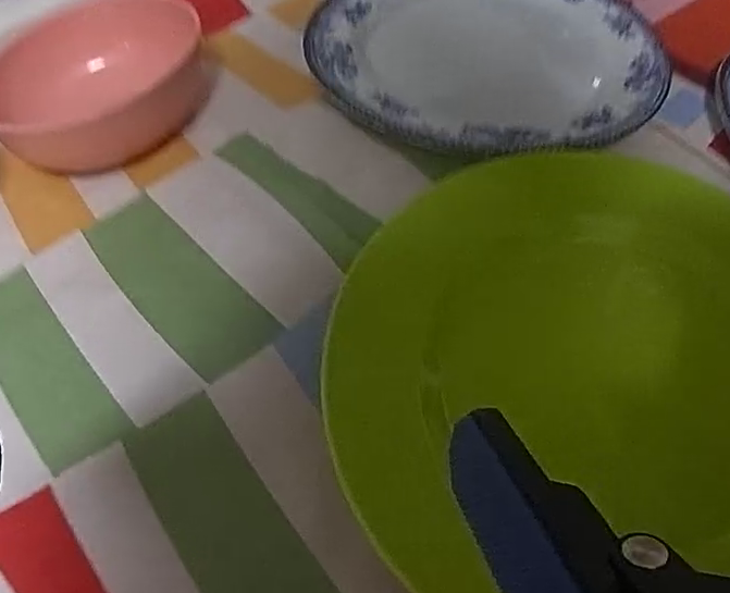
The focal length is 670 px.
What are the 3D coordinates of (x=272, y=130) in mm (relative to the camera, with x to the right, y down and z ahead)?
(-47, -87, 342)

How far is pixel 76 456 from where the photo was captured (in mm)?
231

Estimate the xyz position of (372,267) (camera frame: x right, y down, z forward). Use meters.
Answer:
(0.003, -0.011, 0.250)

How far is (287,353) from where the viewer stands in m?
0.26

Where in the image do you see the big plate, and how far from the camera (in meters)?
(602, 369), 0.243 meters

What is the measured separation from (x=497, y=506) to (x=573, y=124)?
0.27 m

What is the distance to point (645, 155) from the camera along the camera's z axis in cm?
32.1

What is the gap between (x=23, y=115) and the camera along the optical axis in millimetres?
329

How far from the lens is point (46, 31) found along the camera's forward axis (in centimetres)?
34.0

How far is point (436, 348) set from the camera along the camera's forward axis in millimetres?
242

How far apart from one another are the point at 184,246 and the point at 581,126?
0.20 metres

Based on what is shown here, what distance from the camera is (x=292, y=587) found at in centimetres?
20.3

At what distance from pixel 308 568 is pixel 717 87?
325mm

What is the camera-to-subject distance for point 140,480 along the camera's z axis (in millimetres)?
226

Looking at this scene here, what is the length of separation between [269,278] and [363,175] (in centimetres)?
7.4

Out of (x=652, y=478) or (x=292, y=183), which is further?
(x=292, y=183)

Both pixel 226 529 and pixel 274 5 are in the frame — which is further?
pixel 274 5

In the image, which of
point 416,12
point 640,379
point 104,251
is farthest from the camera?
point 416,12
